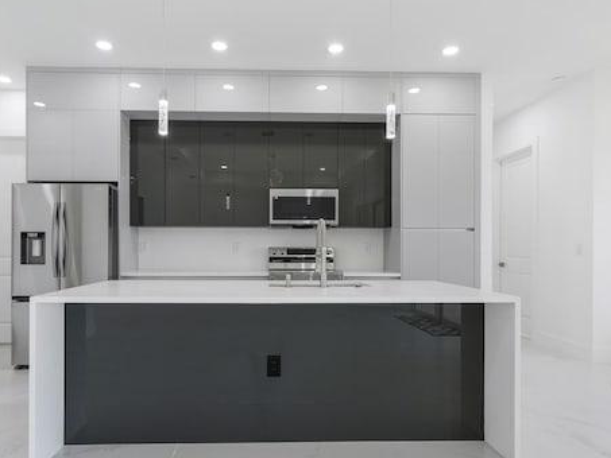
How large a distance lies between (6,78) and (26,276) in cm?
201

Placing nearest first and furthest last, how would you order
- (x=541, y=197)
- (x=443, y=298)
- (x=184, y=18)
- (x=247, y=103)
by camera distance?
1. (x=443, y=298)
2. (x=184, y=18)
3. (x=247, y=103)
4. (x=541, y=197)

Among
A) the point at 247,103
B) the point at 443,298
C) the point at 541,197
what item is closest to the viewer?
the point at 443,298

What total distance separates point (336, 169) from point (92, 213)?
2309 mm

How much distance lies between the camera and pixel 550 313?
5.09 meters

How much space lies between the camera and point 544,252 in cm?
525

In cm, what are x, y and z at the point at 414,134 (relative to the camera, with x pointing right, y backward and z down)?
(100, -450, -88)

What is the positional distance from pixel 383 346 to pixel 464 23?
2.54 metres

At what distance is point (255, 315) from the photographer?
2416 mm

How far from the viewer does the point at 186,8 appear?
10.8ft

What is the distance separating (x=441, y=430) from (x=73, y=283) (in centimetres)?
312

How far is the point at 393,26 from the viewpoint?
3.64m

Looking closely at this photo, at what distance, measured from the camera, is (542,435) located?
2.61m

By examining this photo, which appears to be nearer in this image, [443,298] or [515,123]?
[443,298]

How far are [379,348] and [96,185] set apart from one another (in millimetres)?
2854

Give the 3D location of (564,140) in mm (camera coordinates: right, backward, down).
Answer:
(2600, -4995, -884)

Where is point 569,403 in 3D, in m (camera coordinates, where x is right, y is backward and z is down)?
(1.75, -3.21, 1.17)

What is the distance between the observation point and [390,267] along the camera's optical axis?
470 cm

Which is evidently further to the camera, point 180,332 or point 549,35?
point 549,35

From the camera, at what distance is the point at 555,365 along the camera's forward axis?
4.31 m

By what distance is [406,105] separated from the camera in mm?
4504

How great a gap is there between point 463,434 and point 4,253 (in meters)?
4.62

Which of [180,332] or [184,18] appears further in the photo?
[184,18]
